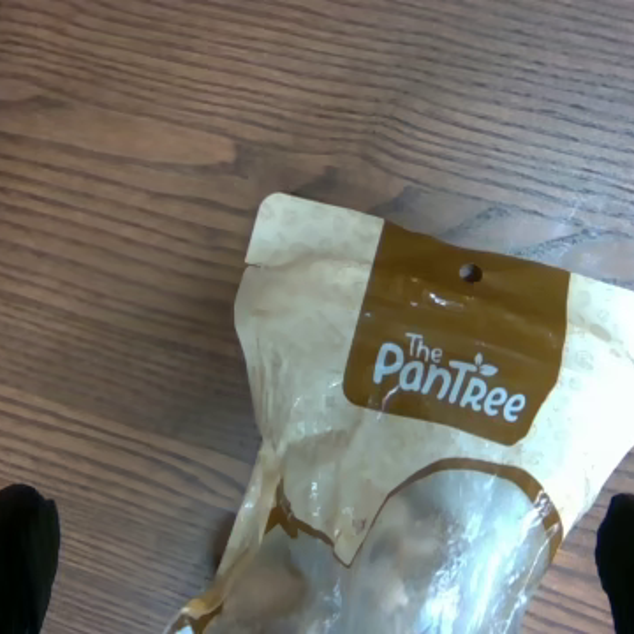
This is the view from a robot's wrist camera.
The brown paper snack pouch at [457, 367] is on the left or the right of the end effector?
right
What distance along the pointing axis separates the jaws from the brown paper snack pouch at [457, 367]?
3.5 inches
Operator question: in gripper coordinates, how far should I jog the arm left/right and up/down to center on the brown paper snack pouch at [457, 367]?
right 1.7 inches / down 0.9 inches
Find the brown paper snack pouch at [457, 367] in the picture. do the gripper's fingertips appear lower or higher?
lower
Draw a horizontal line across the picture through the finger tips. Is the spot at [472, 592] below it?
yes
